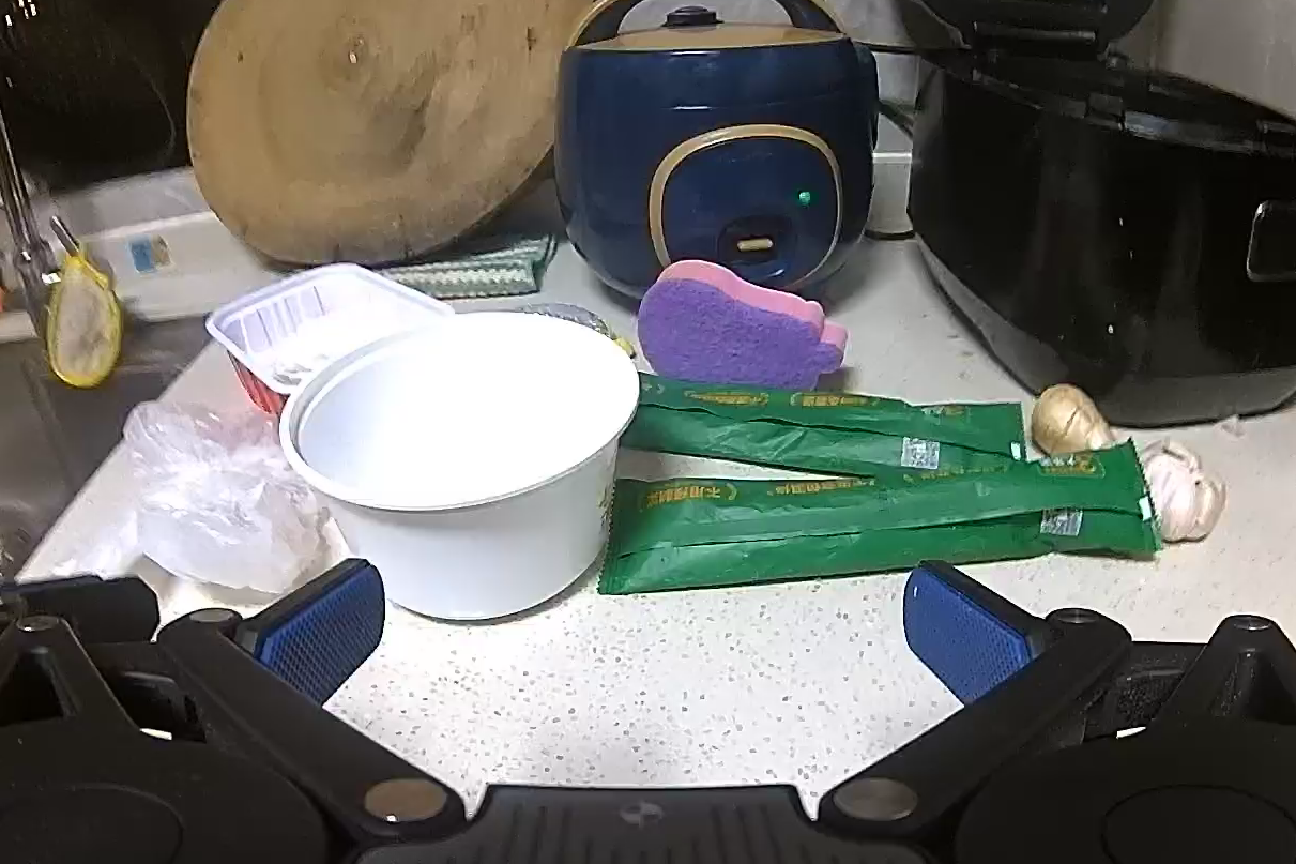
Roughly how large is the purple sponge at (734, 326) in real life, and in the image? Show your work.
Real size ≈ 11.0 cm
Edges: (639, 311), (844, 345)
Size in pixels = √((844 − 639)² + (345 − 311)²) = 208 px
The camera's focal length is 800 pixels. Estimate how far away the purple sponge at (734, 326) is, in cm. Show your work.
Distance from the camera = focal length × real size / size in pixels = 800 × 11.0 / 208 = 42.3 cm
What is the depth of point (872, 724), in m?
0.256
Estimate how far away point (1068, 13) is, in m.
0.523
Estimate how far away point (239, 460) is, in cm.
36.8
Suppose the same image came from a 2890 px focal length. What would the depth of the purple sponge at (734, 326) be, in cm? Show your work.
Distance from the camera = focal length × real size / size in pixels = 2890 × 11.0 / 208 = 152.8 cm
